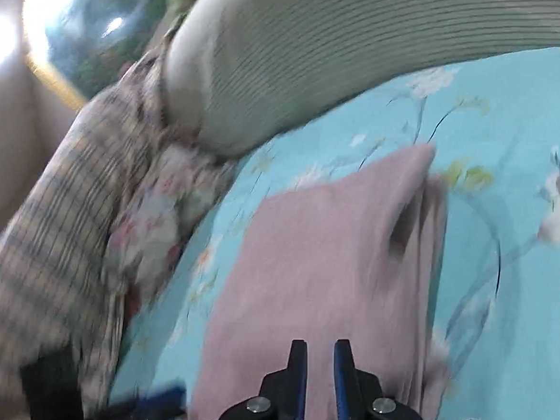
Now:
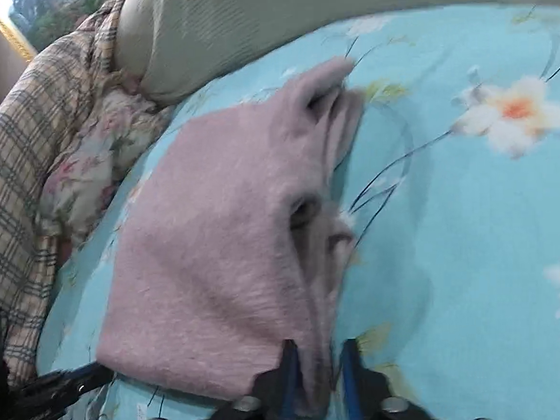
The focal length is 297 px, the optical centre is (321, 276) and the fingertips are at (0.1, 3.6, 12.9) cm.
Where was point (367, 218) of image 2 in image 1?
[462, 347]
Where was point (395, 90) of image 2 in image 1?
[478, 176]
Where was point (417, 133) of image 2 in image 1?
[505, 237]
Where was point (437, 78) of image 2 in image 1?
[519, 160]
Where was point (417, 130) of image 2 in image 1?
[504, 233]
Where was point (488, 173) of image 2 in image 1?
out of view
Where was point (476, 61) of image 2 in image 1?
[555, 136]
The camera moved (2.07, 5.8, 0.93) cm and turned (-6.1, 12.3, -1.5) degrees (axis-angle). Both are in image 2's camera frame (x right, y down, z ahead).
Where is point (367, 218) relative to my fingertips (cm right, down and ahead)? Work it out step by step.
Match in image 1: (462, 347)
Lens distortion: too large to triangulate
Depth by eye ≈ 16.7 cm
Right of the camera = (x − centre x) × depth ÷ focal length = (367 − 321) × 16.7 ÷ 297 = 2.6 cm
Down from the camera = (y − centre y) × depth ÷ focal length = (218 − 276) × 16.7 ÷ 297 = -3.3 cm
Offset = (right, down, depth) − fingertips = (2.6, -3.3, 16.7) − (0.1, 3.6, 12.9) = (2.5, -6.9, 3.8) cm
Would the fingertips close on that exact spot? no
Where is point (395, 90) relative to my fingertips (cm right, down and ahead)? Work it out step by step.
Match in image 1: (478, 176)
Lens distortion: too large to triangulate
Depth by eye ≈ 21.1 cm
Right of the camera ≈ 6.3 cm
Down from the camera ≈ -15.7 cm
Offset = (right, down, depth) − fingertips = (6.3, -15.7, 21.1) − (0.1, 3.6, 12.9) = (6.2, -19.3, 8.2) cm
Would the fingertips close on that exact spot? no
